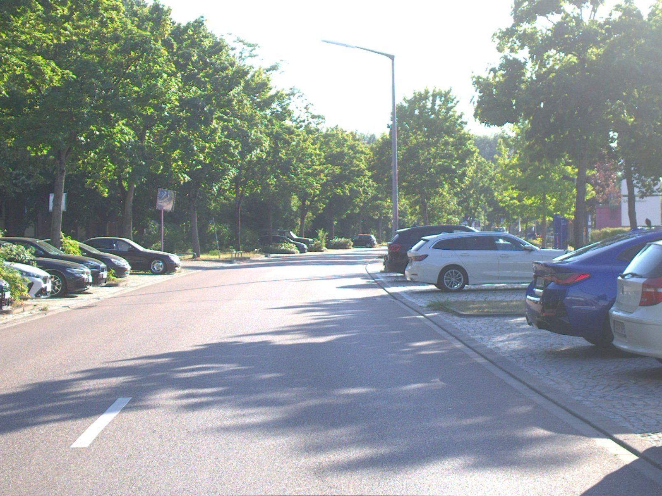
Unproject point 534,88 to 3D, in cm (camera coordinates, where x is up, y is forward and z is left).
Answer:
(284, 2531, -364)

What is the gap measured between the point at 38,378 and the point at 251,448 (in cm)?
594

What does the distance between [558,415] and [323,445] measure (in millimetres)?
2689

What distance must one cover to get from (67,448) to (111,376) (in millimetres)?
5149

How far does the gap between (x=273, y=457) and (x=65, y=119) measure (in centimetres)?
3417

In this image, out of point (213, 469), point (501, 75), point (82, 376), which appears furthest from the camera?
point (501, 75)

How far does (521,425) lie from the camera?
1133cm

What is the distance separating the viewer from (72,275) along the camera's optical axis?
3735cm

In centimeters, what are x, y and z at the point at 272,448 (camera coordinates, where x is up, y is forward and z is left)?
(-141, 1001, 42)

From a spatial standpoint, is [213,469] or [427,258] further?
[427,258]

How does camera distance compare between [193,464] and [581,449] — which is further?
[581,449]

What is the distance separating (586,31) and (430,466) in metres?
17.6

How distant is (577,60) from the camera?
83.1 ft

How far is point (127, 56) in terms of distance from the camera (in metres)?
43.9

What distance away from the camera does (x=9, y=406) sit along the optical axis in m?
12.8

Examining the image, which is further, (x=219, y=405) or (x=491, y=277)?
(x=491, y=277)

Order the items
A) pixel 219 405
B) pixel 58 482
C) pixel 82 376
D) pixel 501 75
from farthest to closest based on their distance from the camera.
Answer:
pixel 501 75
pixel 82 376
pixel 219 405
pixel 58 482

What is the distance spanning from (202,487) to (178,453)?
1.35m

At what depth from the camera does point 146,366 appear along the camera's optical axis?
16199 millimetres

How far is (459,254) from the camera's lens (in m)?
34.4

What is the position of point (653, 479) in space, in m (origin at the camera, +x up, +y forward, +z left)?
(-1.42, 8.77, -1.99)

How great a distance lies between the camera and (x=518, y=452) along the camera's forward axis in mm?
9946

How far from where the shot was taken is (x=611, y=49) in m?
24.6
